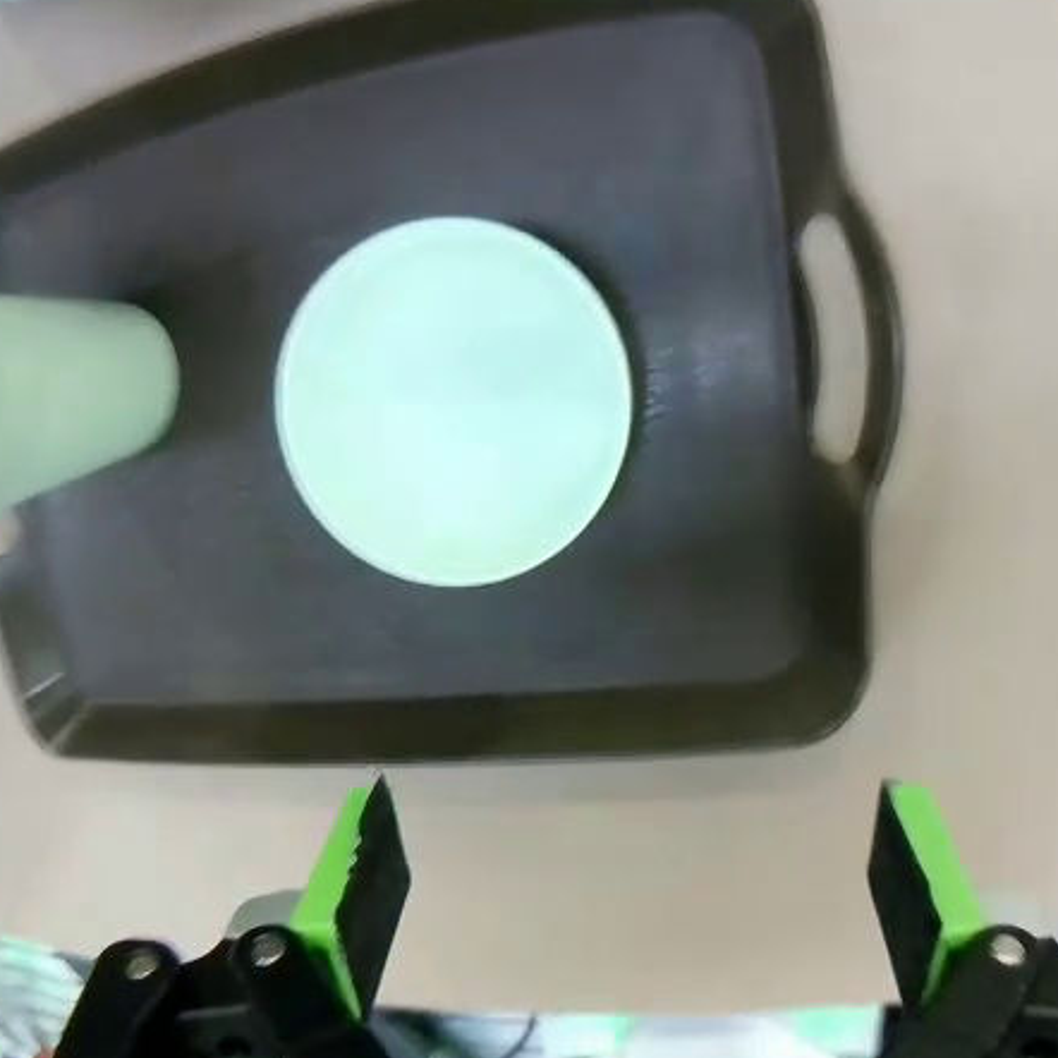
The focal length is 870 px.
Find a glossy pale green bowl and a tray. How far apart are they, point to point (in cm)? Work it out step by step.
Glossy pale green bowl: at (453, 379), depth ≈ 30.0 cm
Tray: at (180, 616), depth ≈ 35.4 cm
Gap in the image plane ≈ 16.2 cm
Depth gap = 35.4 − 30.0 = 5.4 cm
Distance = √(gap in the image plane² + depth gap²) = √(16.2² + 5.4²) = 17.1 cm
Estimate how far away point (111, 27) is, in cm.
28.7
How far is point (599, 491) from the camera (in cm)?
26.2
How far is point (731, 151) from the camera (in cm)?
28.2
